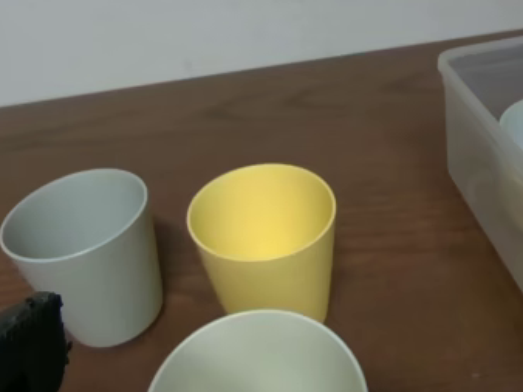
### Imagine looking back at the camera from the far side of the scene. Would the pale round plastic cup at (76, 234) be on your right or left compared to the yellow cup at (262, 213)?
Right

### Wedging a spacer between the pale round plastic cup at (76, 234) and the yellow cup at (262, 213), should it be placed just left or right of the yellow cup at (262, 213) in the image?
Left

